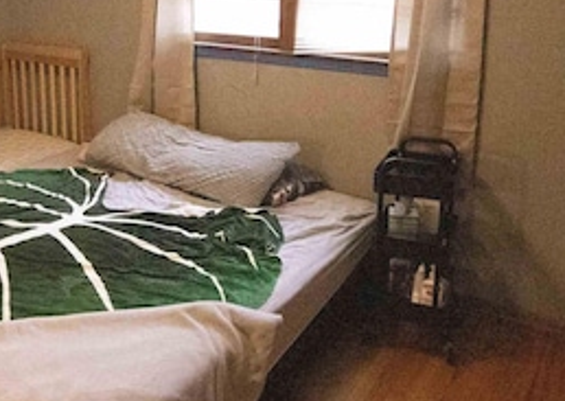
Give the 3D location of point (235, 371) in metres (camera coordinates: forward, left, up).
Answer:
(1.96, 0.14, -0.46)

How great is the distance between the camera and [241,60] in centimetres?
341

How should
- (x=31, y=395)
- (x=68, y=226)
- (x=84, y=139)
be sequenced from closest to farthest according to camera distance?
(x=31, y=395), (x=68, y=226), (x=84, y=139)

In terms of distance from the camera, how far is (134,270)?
227 centimetres

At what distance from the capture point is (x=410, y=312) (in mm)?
2980

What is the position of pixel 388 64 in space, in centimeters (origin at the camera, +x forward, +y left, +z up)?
(308, -42, 57)

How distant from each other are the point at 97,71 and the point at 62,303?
2.10 m

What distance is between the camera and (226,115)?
3501 millimetres

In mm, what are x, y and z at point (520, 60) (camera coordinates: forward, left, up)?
(2910, -874, 539)

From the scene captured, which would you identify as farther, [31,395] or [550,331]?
[550,331]

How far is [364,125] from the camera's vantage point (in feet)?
10.6

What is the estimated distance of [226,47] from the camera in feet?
11.3

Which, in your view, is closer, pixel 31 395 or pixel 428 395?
pixel 31 395

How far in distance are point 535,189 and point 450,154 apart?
336 mm

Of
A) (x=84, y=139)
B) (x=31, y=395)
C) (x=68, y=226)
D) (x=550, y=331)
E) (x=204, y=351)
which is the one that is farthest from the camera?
(x=84, y=139)

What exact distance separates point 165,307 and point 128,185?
121 cm

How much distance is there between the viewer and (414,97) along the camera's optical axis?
302 cm

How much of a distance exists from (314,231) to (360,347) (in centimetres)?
49

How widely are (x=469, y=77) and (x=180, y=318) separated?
164cm

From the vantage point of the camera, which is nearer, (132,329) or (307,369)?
(132,329)

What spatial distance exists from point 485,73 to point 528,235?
2.18 feet

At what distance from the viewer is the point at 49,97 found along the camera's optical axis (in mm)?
3928

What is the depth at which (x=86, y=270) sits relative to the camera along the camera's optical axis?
7.31 feet
